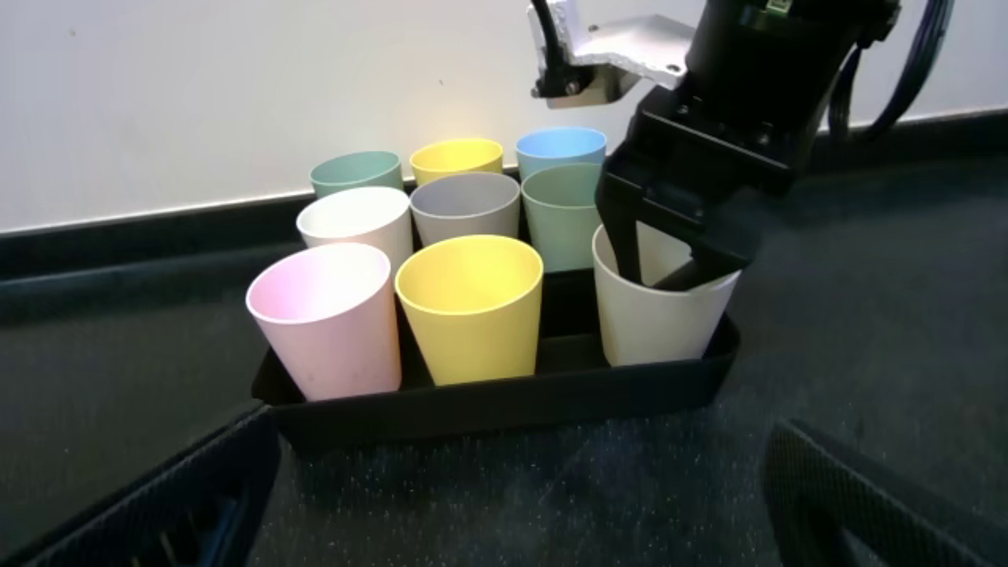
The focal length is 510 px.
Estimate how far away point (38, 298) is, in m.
0.457
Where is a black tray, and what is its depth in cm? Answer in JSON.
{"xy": [504, 397], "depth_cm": 26.4}
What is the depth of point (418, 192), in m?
0.367
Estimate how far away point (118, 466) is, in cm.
28.3
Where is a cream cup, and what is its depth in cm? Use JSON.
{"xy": [662, 315], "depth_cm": 25.1}
